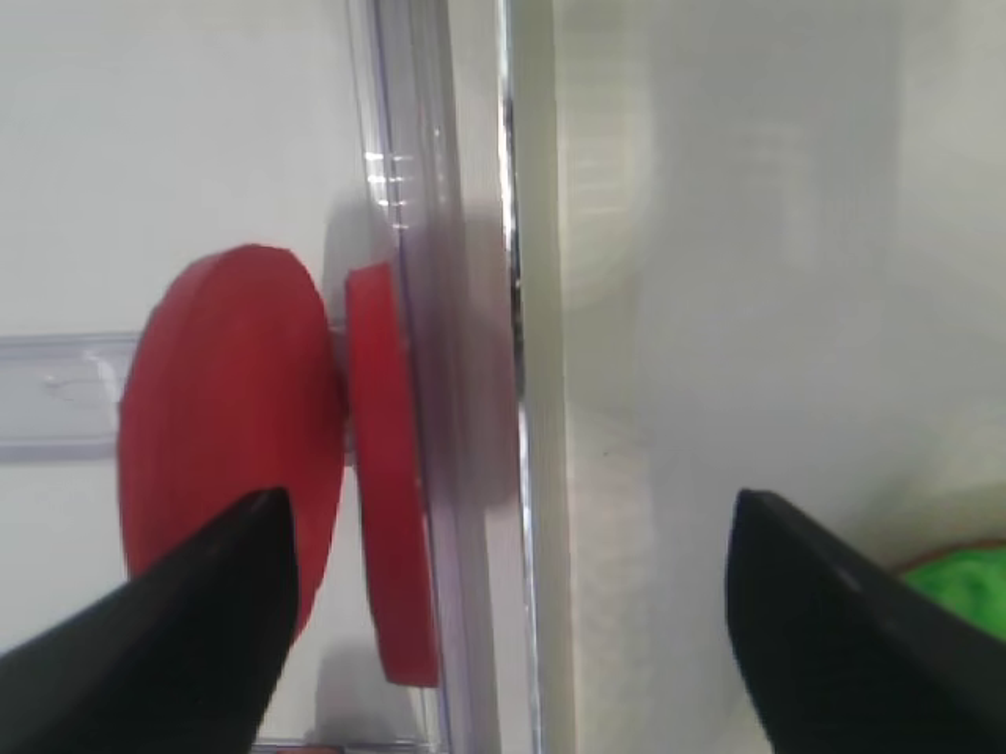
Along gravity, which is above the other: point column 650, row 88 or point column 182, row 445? point column 182, row 445
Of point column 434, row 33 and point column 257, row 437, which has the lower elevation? point column 434, row 33
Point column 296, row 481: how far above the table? 1.6 in
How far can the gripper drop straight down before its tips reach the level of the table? 2.8 in
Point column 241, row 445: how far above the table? 2.4 in
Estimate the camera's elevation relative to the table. 7.1 in
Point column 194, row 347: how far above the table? 2.7 in
